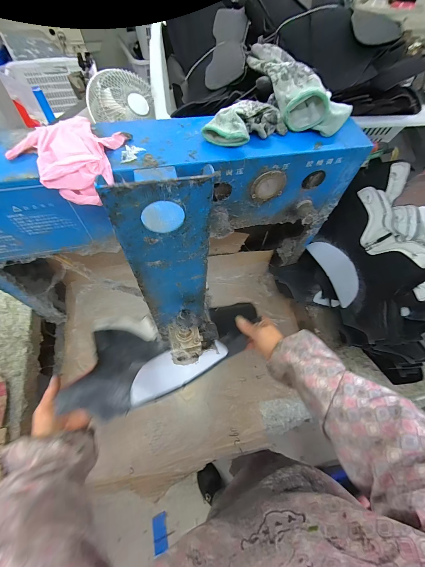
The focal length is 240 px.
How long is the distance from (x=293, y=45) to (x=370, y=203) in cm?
34.7

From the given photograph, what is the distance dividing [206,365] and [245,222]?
0.282 metres

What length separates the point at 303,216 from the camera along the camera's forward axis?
1.426 feet

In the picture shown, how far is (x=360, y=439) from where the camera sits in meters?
0.322

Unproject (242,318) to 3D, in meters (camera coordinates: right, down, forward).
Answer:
(0.056, 0.065, 0.449)

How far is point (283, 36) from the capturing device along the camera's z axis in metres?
0.475

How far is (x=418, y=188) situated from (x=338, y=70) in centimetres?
72.1

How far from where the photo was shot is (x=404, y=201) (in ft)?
3.039

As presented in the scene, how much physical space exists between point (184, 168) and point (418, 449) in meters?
0.435

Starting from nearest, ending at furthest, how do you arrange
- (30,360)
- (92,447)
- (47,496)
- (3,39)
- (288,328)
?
(47,496) < (92,447) < (30,360) < (288,328) < (3,39)

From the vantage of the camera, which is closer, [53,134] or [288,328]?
[53,134]

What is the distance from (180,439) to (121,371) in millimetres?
265

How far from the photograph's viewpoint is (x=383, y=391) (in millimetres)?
339

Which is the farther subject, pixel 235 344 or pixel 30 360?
pixel 30 360

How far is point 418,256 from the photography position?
447 millimetres

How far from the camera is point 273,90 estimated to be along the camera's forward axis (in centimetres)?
38.2

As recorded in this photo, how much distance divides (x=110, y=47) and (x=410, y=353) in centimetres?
280.7

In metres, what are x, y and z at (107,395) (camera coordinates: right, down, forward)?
(-0.166, 0.178, 0.385)

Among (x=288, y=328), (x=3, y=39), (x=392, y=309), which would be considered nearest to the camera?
(x=392, y=309)

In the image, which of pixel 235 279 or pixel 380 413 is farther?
pixel 235 279

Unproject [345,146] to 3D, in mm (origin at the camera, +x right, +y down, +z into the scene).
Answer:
(202, -208, 369)

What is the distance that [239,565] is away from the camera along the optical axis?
0.270 m

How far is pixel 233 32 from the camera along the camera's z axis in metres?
0.493
